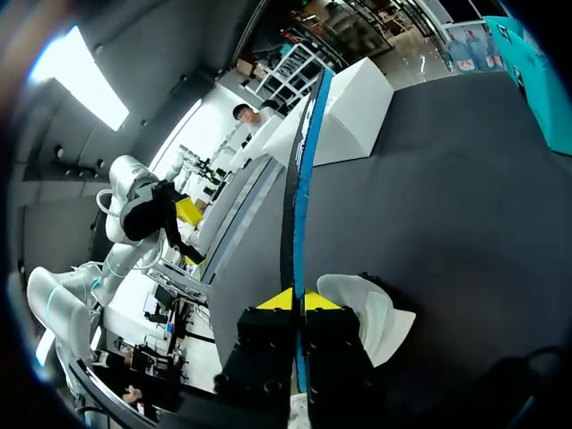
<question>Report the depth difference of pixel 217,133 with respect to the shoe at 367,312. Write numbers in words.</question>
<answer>four hundred five centimetres</answer>
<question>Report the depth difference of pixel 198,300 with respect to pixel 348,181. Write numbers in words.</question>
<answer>one hundred forty-one centimetres</answer>
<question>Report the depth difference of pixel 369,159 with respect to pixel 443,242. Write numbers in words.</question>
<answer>twenty centimetres</answer>
